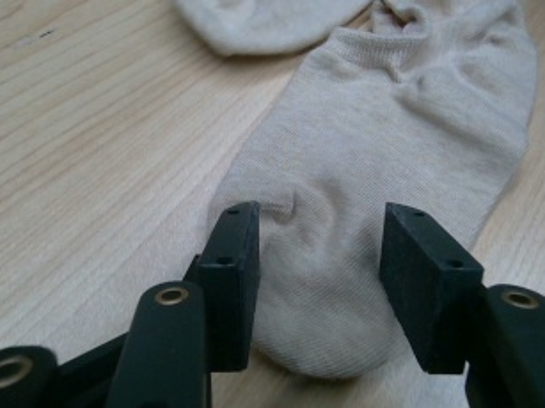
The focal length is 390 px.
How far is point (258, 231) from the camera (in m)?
0.10
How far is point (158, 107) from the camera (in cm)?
13.9
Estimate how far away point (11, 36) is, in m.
0.15
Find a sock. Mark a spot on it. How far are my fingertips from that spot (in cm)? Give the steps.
Where the fingertips would meet: pixel (317, 238), depth ≈ 11.4 cm
Sock: pixel (394, 123), depth ≈ 14.0 cm
Ahead = object depth - fingertip depth = 14.0 - 11.4 = 2.6 cm
Right of the fingertips ≈ 3.1 cm
Down from the fingertips ≈ -4.0 cm
Distance = √(ahead² + right² + down²) = √(2.6² + 3.1² + (-4.0)²) = 5.7 cm
